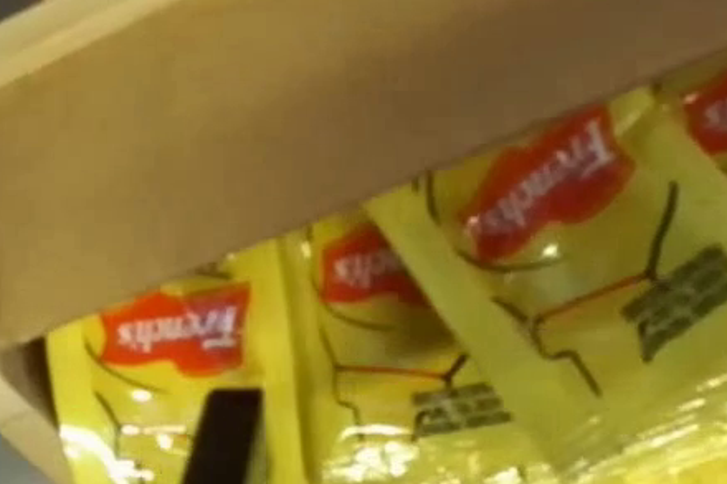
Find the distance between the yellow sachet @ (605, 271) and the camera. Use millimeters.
169 mm
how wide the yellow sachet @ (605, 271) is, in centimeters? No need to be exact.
4 cm
